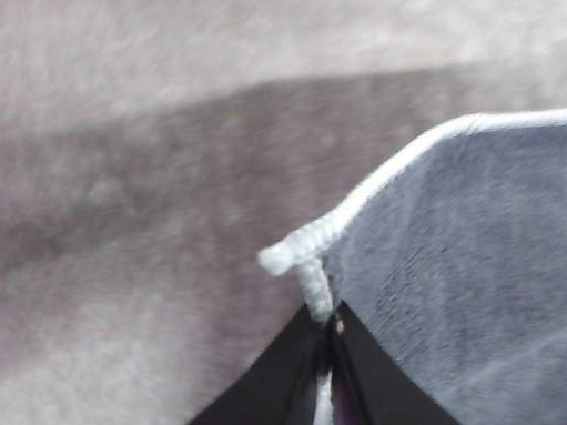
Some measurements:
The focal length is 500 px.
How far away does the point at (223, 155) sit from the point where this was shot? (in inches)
7.2 in
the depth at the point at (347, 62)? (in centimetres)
21.6 cm
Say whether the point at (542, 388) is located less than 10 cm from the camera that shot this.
no
